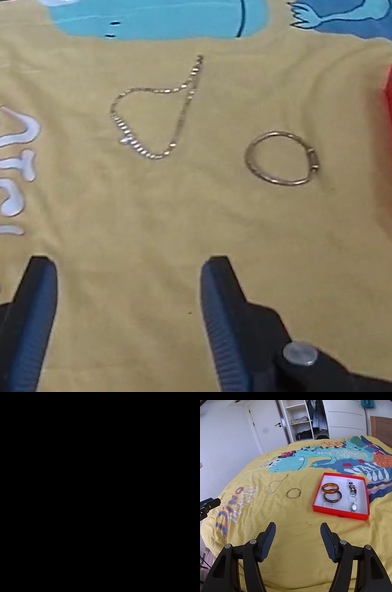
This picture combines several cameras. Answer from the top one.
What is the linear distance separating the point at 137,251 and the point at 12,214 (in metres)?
0.120

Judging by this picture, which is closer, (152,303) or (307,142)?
(152,303)

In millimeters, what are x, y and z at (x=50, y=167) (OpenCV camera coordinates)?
(-139, -26, 422)

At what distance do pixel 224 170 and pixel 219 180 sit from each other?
0.042ft

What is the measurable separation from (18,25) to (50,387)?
505 mm

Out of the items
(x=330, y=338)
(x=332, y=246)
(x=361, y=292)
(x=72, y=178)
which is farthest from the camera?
(x=72, y=178)

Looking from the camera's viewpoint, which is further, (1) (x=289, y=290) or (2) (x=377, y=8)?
(2) (x=377, y=8)

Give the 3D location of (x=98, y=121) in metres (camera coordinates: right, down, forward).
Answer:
(-0.101, -0.078, 0.464)

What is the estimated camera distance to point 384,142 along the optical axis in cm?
44.1

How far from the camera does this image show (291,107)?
47.6 centimetres

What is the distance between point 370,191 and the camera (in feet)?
1.325

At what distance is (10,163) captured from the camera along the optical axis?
0.421 metres

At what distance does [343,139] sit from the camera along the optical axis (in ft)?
1.462

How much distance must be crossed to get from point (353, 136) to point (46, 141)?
1.034 ft

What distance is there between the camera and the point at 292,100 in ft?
1.580

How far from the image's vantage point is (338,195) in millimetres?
404

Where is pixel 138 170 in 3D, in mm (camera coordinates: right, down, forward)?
(-54, -24, 424)

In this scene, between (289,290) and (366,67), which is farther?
(366,67)

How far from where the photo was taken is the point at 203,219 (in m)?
0.389

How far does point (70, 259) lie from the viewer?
0.359 metres

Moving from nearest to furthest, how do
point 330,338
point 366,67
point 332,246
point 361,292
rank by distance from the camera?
point 330,338
point 361,292
point 332,246
point 366,67

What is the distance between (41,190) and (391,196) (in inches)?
12.82
